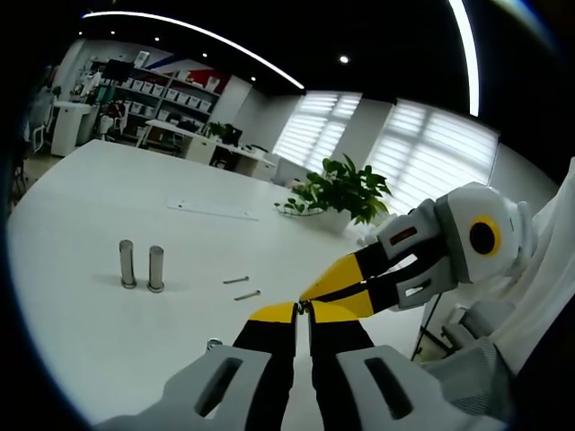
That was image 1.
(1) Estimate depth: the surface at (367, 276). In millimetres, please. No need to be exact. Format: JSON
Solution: {"answer_mm": 123}
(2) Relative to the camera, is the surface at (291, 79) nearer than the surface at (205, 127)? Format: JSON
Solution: {"answer": true}
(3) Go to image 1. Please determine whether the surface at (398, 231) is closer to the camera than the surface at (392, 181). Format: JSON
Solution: {"answer": true}
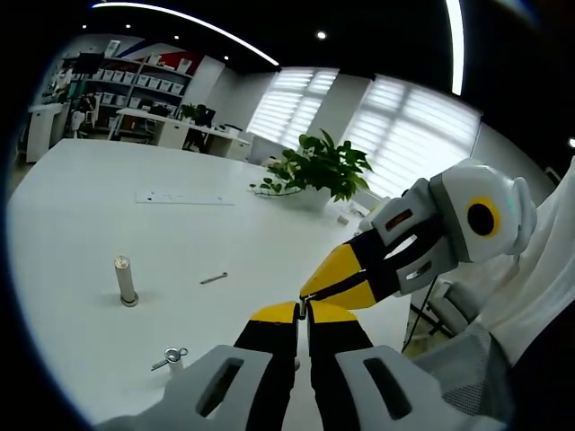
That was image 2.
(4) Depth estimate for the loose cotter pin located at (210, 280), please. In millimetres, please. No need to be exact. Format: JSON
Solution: {"answer_mm": 258}
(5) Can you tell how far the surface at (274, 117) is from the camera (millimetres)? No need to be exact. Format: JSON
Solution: {"answer_mm": 3390}
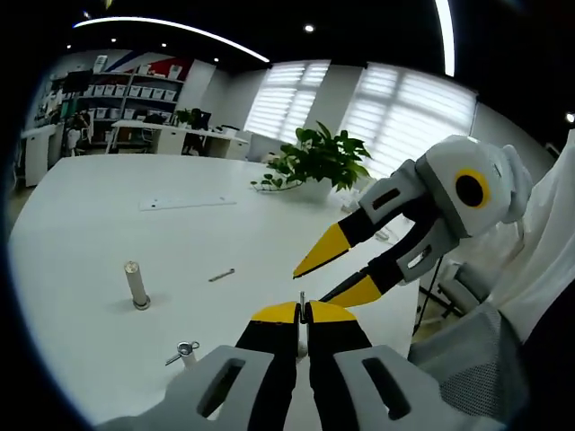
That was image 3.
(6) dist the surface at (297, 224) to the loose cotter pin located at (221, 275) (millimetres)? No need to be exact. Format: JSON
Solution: {"answer_mm": 324}
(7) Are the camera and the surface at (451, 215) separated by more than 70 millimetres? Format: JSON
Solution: {"answer": true}
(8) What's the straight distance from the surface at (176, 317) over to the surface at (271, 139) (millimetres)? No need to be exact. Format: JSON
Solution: {"answer_mm": 1752}
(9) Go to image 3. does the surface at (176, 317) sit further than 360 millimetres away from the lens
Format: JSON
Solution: {"answer": false}
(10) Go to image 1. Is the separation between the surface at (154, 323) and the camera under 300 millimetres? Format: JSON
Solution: {"answer": true}
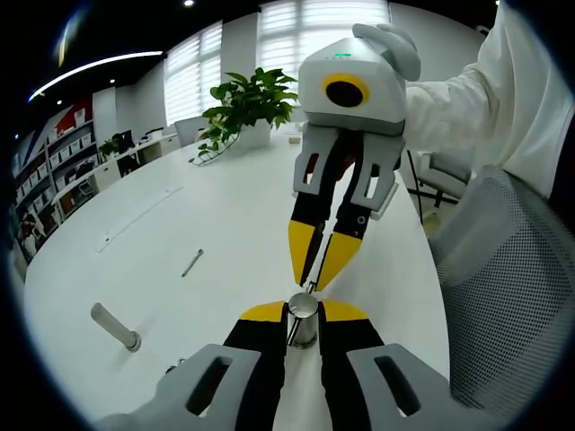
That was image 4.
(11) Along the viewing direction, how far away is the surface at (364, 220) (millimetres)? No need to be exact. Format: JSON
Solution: {"answer_mm": 126}
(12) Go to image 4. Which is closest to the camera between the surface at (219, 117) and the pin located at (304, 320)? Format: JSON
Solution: {"answer": "pin located at (304, 320)"}
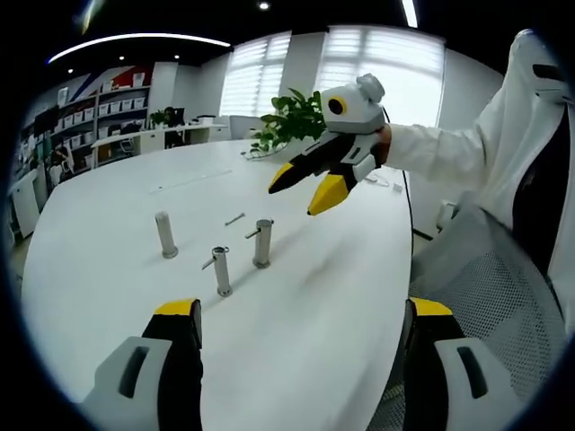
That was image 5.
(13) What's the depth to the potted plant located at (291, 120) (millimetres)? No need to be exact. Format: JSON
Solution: {"answer_mm": 798}
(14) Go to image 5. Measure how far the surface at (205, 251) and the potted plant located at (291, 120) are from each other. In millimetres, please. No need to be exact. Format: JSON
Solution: {"answer_mm": 746}
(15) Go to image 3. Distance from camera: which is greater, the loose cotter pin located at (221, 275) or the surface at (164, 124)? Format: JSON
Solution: {"answer": "surface at (164, 124)"}
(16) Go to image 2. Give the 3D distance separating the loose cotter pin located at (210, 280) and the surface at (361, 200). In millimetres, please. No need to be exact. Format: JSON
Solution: {"answer_mm": 2362}
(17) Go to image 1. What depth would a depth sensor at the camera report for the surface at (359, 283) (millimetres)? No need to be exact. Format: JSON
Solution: {"answer_mm": 124}
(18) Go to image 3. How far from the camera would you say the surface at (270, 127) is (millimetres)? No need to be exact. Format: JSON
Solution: {"answer_mm": 3374}
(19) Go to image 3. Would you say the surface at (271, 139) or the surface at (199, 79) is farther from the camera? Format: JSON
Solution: {"answer": "surface at (199, 79)"}
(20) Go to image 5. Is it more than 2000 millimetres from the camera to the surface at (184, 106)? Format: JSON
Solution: {"answer": true}
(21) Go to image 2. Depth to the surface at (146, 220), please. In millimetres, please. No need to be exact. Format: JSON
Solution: {"answer_mm": 284}
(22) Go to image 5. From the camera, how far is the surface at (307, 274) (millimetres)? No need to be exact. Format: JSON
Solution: {"answer_mm": 260}
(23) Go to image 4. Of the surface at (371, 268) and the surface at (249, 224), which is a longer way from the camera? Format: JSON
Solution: {"answer": "surface at (249, 224)"}
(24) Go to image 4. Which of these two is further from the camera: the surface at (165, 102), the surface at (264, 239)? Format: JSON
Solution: {"answer": "surface at (165, 102)"}
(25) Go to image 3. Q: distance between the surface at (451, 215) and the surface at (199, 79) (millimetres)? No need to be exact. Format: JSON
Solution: {"answer_mm": 5655}
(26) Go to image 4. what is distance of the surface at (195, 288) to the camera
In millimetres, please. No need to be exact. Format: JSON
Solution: {"answer_mm": 193}
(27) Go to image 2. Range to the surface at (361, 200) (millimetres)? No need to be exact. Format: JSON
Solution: {"answer_mm": 2400}
